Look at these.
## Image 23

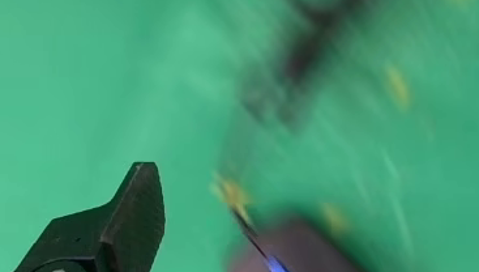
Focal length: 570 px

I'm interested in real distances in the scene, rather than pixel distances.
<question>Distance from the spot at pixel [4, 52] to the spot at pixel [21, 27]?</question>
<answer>roughly 13 millimeters</answer>
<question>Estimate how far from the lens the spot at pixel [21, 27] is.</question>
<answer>roughly 244 millimeters</answer>
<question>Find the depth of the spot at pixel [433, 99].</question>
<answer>roughly 279 millimeters</answer>
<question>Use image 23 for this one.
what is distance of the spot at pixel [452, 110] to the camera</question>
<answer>roughly 282 millimeters</answer>
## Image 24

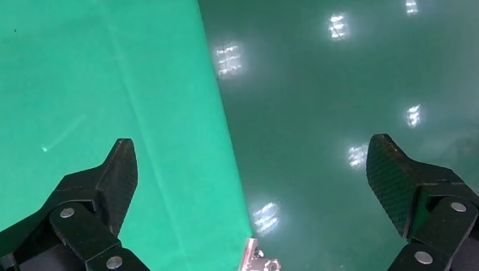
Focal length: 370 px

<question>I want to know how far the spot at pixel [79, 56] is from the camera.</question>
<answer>roughly 327 millimeters</answer>
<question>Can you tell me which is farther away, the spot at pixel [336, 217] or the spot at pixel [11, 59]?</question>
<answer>the spot at pixel [336, 217]</answer>
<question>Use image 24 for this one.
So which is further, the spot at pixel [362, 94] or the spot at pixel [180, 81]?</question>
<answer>the spot at pixel [362, 94]</answer>
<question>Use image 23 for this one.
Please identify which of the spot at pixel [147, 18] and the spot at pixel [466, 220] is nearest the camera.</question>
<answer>the spot at pixel [147, 18]</answer>
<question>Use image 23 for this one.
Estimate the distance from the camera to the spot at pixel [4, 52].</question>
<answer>roughly 246 millimeters</answer>
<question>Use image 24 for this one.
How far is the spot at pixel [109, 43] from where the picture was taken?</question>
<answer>roughly 343 millimeters</answer>
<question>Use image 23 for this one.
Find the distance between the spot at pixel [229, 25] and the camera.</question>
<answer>roughly 253 millimeters</answer>
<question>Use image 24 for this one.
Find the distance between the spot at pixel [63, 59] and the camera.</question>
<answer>roughly 318 millimeters</answer>
